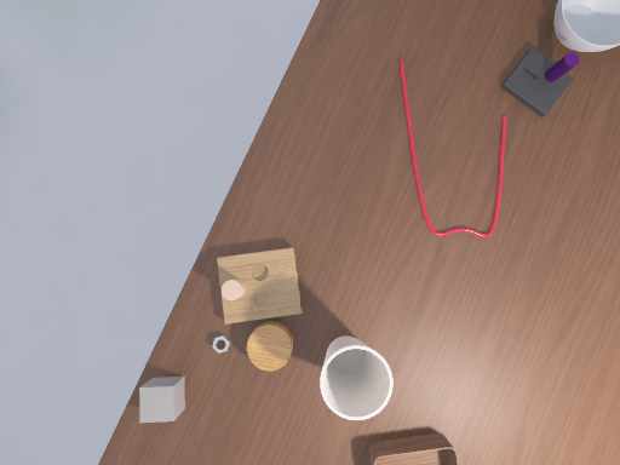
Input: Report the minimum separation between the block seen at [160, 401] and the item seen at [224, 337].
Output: 5.4 cm
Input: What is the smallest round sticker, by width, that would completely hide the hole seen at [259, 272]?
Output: 2.2 cm
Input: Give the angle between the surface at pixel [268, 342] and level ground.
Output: 0 deg
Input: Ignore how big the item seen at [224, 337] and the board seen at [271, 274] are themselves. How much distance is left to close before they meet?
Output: 1.6 cm
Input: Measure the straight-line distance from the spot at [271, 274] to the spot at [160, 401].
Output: 19.6 cm
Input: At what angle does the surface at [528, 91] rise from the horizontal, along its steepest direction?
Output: 1 deg
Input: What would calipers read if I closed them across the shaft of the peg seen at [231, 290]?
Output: 2.4 cm
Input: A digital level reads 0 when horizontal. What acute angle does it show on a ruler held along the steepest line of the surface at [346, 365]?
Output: 0 deg
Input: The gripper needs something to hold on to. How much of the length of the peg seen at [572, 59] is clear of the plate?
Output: 4.2 cm
